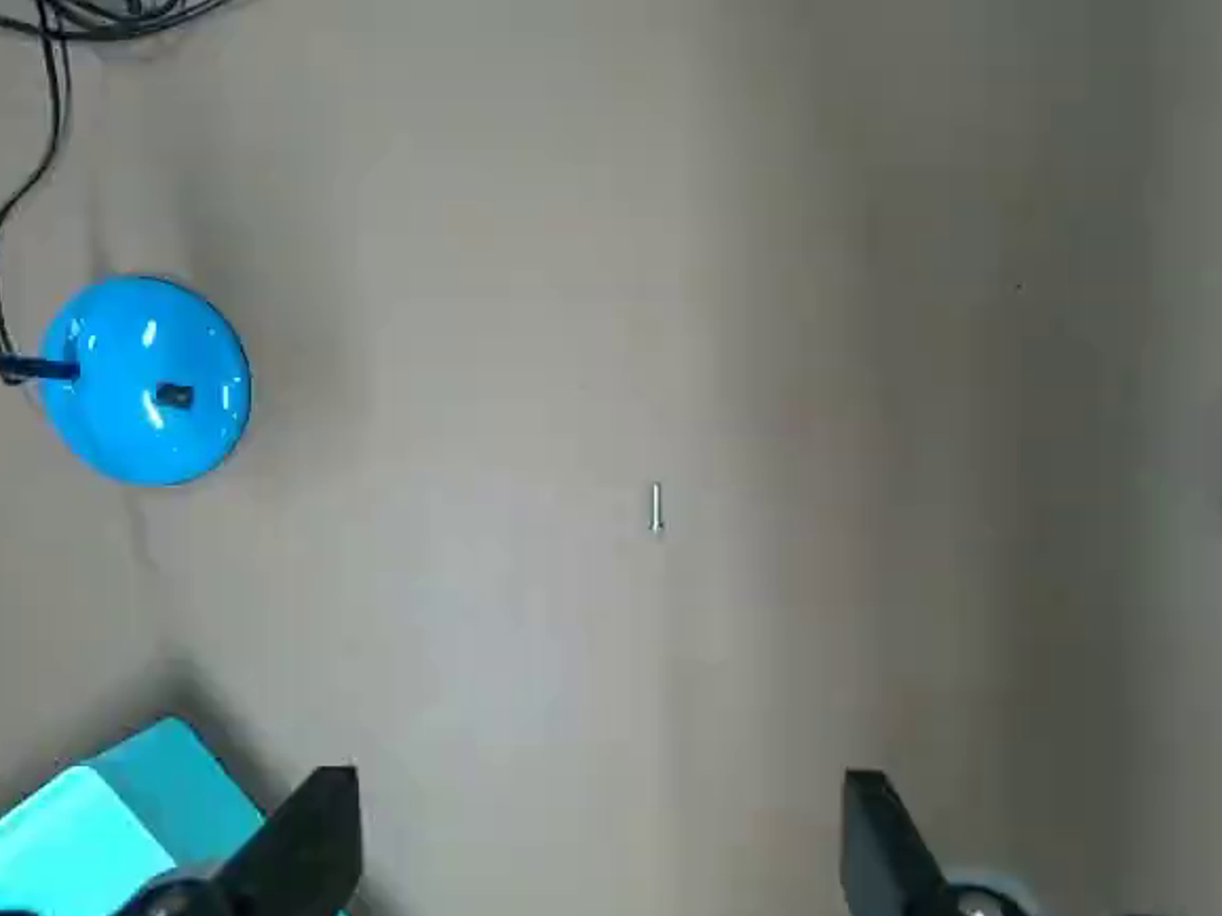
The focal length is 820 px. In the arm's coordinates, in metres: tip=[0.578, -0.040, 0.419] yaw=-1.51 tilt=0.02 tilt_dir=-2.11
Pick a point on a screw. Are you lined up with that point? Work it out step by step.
Screw: at (657, 509)
Going straight down, the gripper lands at: (640, 506)
Gap right in the image ≈ 0.012 m
Gap up in the image ≈ -0.002 m
Image right, in the arm's axes = (cos(yaw), sin(yaw)) = (cos(-1.51), sin(-1.51)) = (0.061, -0.998)
Image up, in the arm's axes = (-sin(yaw), cos(yaw)) = (0.998, 0.061)
Move = gap right * image right + gap up * image up = 0.012 * (0.061, -0.998) + (-0.002) * (0.998, 0.061) = (-0.001, -0.012) m
New position = tip + move = (0.578, -0.040) + (-0.001, -0.012) = (0.577, -0.052) m
Distance to move = sqrt((-0.001)^2 + (-0.012)^2) = 0.012 m
Lined up (within 0.02 m)? 0.012 < 0.02, so yes
